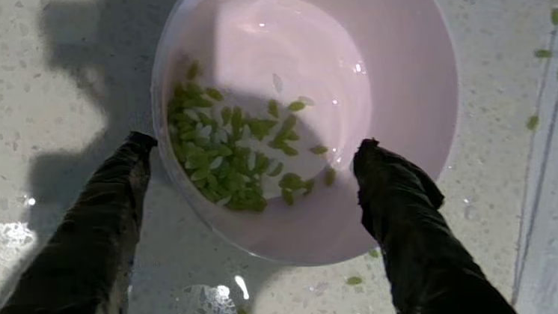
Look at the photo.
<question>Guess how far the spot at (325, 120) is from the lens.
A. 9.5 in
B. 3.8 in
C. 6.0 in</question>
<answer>A</answer>
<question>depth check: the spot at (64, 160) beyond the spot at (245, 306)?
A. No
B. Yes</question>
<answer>A</answer>
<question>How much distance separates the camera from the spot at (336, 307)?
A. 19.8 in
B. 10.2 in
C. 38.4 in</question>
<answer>B</answer>
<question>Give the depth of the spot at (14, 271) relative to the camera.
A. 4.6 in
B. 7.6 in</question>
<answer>B</answer>
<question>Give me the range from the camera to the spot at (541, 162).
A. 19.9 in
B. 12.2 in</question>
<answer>B</answer>
